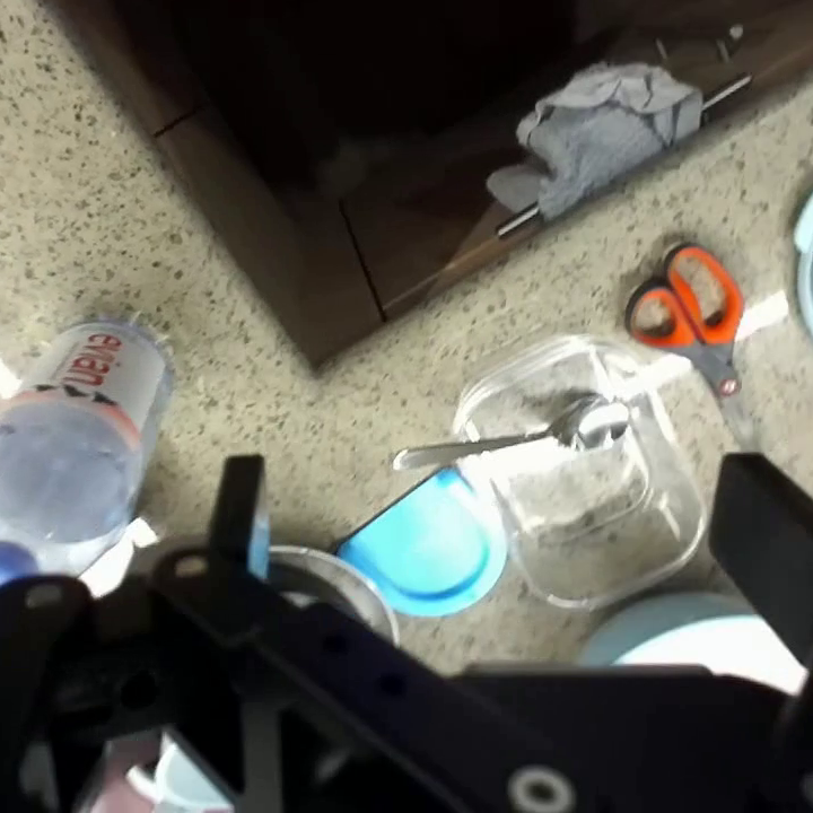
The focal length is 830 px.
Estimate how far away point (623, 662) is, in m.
0.557
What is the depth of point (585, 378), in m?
0.558
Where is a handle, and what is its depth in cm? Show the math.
Location: (444, 453)
Edges: (392, 461), (527, 443)
Apparent span = sqrt((527 - 392)**2 + (461 - 443)**2) = 136 px
Physical span ~ 9.2 cm
Distance = focal length * physical span / apparent span = 830 * 9.2 / 136 = 56.1 cm
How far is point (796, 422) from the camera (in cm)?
58.4
